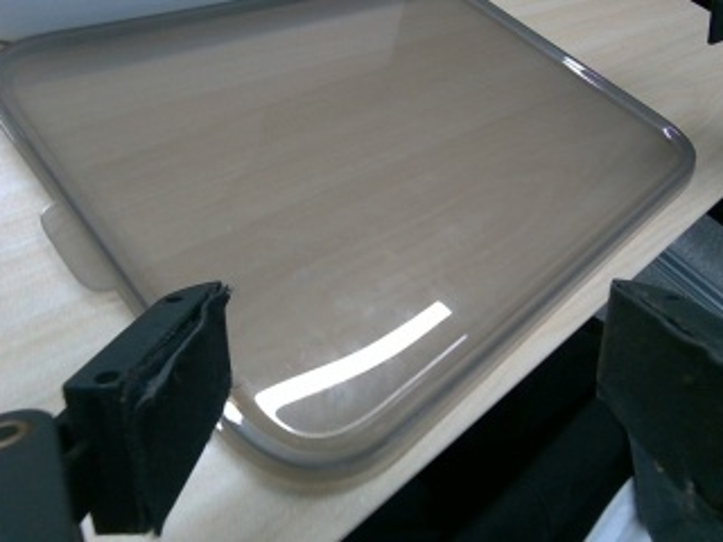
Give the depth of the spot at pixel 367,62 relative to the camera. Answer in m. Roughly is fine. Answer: about 0.29 metres
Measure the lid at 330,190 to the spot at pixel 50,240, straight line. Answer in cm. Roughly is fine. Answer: about 11 centimetres
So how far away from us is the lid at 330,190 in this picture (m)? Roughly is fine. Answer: about 0.22 metres
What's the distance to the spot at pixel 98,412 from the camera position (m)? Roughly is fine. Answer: about 0.06 metres
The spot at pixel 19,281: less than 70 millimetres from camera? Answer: no
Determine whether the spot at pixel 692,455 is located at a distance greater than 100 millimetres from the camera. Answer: no
